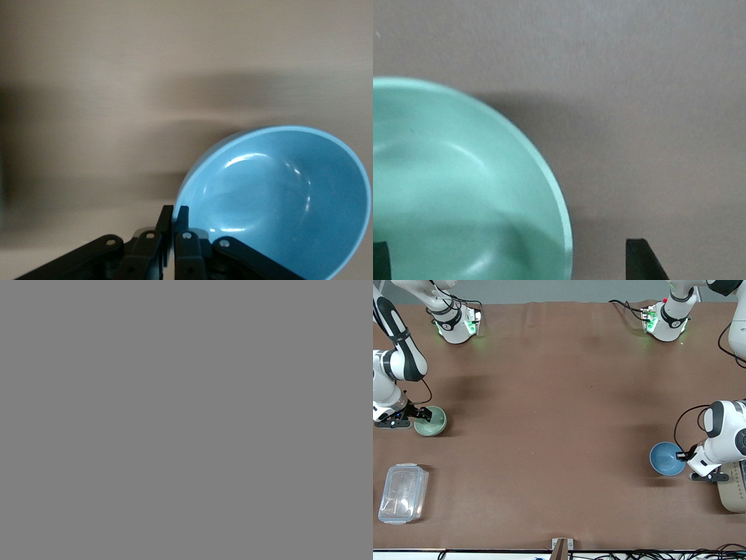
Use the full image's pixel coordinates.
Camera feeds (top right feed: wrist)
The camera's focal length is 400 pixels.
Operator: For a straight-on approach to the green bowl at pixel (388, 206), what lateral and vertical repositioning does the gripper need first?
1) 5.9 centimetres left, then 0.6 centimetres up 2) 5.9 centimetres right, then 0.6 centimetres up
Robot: 1
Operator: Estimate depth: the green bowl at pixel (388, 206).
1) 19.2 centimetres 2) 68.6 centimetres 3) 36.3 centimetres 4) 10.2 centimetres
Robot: 1
